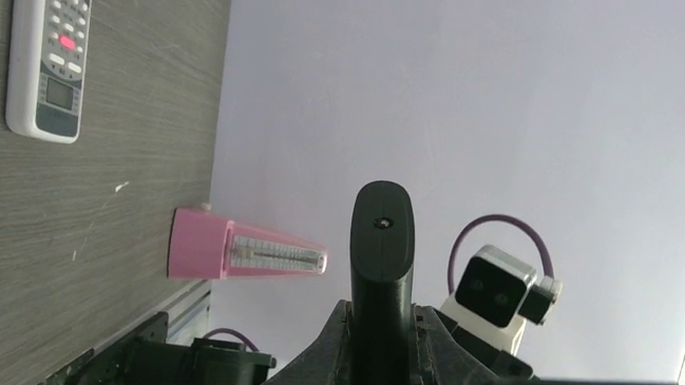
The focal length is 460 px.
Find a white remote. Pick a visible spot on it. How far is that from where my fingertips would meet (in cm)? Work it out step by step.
Where the fingertips would meet: at (386, 310), depth ≈ 14.9 cm
White remote: at (50, 21), depth ≈ 28.1 cm
Ahead = object depth - fingertip depth = 28.1 - 14.9 = 13.2 cm
Right of the fingertips ≈ -21.3 cm
Down from the fingertips ≈ -16.3 cm
Distance = sqrt(ahead^2 + right^2 + down^2) = sqrt(13.2^2 + (-21.3)^2 + (-16.3)^2) = 29.9 cm
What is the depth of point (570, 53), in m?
0.767
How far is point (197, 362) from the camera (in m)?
0.473
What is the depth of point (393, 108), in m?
0.756
